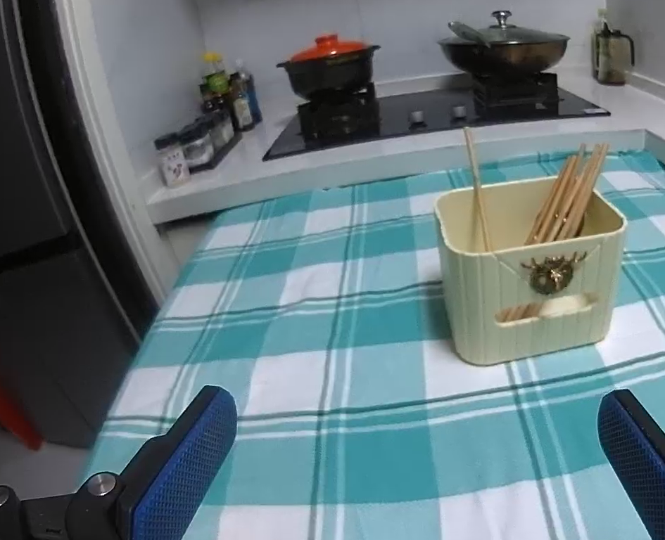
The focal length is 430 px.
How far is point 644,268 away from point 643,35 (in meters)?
0.90

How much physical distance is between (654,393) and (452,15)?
1.18 meters

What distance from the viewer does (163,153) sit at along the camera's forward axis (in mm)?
849

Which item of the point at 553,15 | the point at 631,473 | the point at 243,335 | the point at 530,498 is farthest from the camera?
the point at 553,15

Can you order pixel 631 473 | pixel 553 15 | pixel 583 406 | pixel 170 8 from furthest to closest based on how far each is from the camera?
pixel 553 15, pixel 170 8, pixel 583 406, pixel 631 473

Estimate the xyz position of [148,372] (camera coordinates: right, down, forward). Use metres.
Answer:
(-0.225, 0.120, 0.482)

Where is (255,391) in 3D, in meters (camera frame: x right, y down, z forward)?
(-0.080, 0.122, 0.424)

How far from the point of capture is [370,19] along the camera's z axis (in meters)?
1.12

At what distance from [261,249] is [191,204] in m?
0.26

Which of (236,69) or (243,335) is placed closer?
(243,335)

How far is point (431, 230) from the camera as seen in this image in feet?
1.99

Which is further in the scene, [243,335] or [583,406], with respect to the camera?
[243,335]

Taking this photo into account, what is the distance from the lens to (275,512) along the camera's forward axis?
305mm

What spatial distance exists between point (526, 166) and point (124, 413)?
2.427ft

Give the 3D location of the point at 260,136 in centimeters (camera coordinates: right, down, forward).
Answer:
(-19.7, -34.7, 109.6)

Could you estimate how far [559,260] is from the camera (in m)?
0.31

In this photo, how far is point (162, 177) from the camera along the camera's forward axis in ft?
3.00

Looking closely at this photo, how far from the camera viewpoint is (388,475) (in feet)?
1.02

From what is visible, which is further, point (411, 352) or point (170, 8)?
point (170, 8)

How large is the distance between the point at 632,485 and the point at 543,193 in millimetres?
389

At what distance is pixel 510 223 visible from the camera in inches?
16.82

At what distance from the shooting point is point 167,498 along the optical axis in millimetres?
78

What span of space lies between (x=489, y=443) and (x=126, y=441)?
35.9 centimetres
